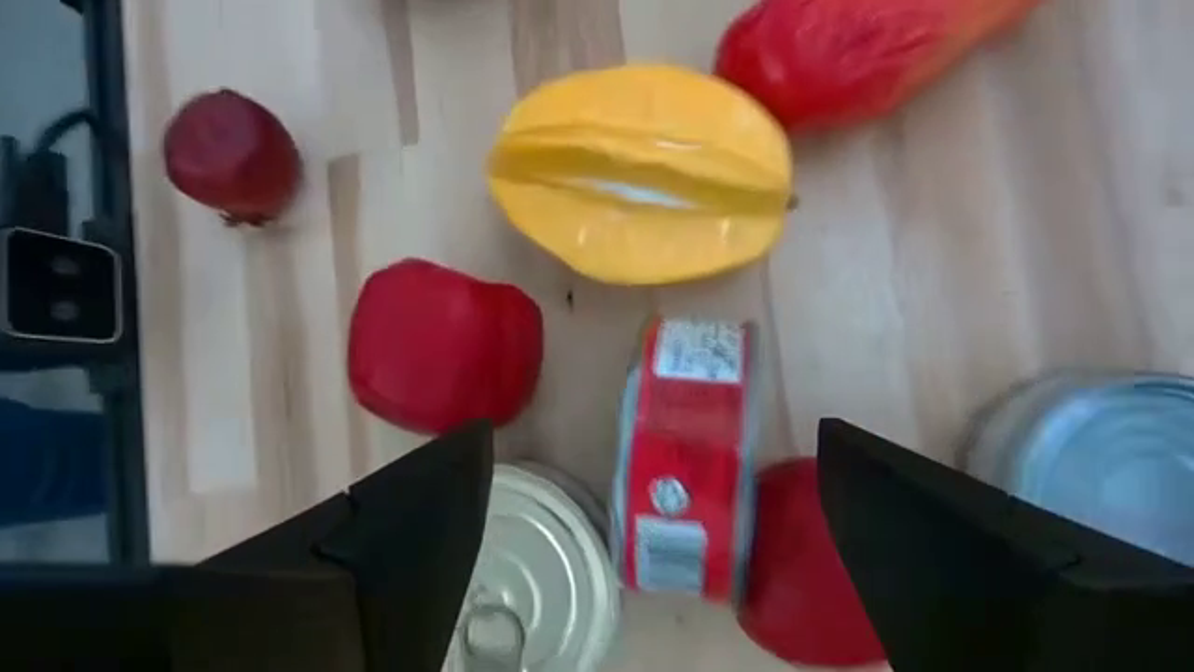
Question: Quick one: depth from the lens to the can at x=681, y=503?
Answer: ~14.6 cm

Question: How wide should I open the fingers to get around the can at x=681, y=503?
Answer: ~3.3 cm

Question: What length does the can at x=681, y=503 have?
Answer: ~7.1 cm

